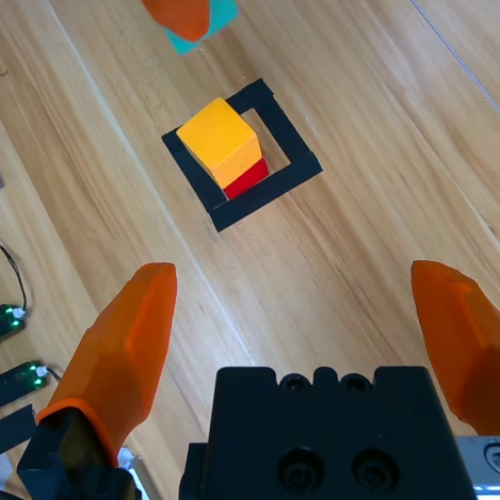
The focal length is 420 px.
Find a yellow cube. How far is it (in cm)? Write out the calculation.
Position in the image: (218, 136)
Endpoints: (198, 113), (246, 171)
Size in pixels = sqrt((246 - 198)**2 + (171 - 113)**2) = 75 px
True size ~ 5.3 cm
Distance = focal length * true size / size in pixels = 420 * 5.3 / 75 = 29.7 cm
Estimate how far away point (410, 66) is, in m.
0.364
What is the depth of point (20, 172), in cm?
36.8
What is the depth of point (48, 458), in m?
0.074
